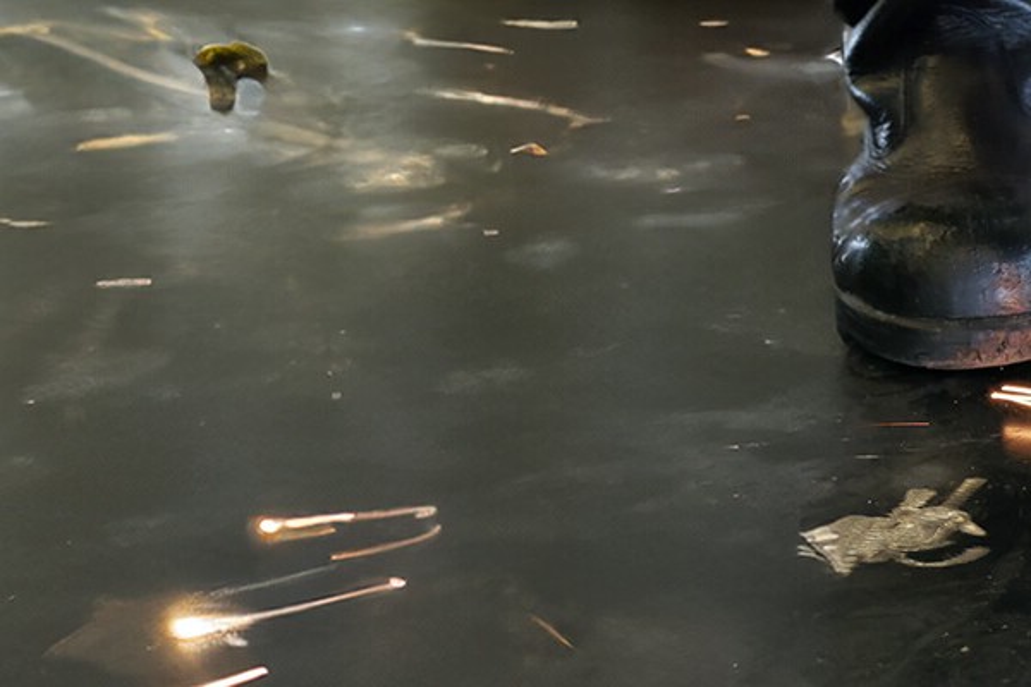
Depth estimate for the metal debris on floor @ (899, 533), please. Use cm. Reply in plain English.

The metal debris on floor @ (899, 533) is at a depth of 97.9 centimeters.

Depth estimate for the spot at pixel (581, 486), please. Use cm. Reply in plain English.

The spot at pixel (581, 486) is at a depth of 102.9 centimeters.

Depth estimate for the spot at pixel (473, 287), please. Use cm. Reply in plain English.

The spot at pixel (473, 287) is at a depth of 126.5 centimeters.

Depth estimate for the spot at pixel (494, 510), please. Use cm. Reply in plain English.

The spot at pixel (494, 510) is at a depth of 101.1 centimeters.

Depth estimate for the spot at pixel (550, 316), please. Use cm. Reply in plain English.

The spot at pixel (550, 316) is at a depth of 121.9 centimeters.

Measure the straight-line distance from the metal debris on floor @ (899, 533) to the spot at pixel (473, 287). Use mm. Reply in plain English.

Going straight from the metal debris on floor @ (899, 533) to the spot at pixel (473, 287) covers 370 millimeters.

